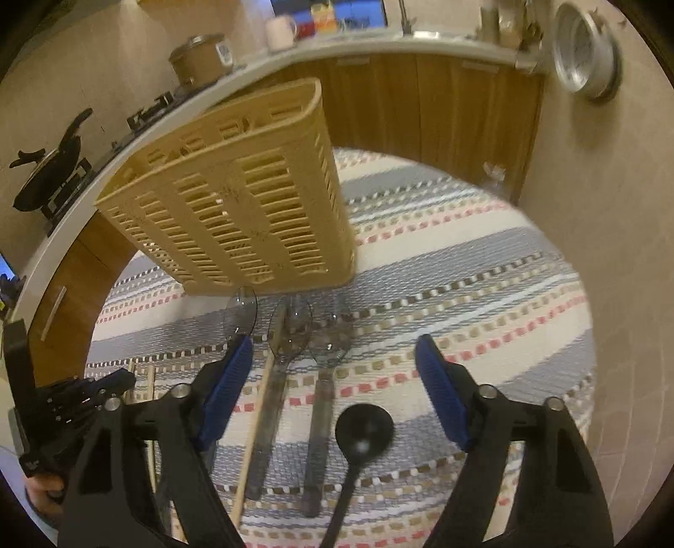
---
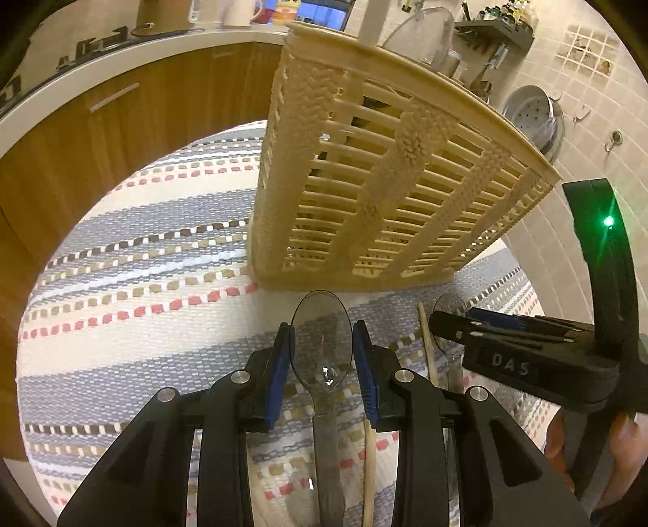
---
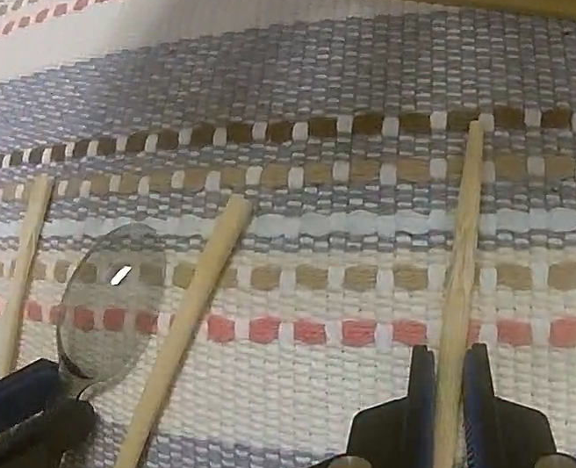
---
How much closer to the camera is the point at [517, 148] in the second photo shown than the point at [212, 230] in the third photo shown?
9.1 centimetres

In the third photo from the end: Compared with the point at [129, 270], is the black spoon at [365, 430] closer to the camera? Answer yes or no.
yes

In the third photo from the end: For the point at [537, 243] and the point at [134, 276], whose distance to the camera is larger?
the point at [134, 276]

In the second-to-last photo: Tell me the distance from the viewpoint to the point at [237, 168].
20.5 centimetres

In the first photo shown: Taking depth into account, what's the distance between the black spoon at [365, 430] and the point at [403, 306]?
10.1 centimetres

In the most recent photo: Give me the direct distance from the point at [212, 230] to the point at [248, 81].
4.9 centimetres

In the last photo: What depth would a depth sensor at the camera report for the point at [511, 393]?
12.1 centimetres

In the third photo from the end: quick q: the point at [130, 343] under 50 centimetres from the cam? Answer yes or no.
yes

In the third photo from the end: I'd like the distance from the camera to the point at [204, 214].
14.5 centimetres

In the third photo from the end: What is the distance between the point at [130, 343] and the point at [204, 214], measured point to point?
23.1 centimetres

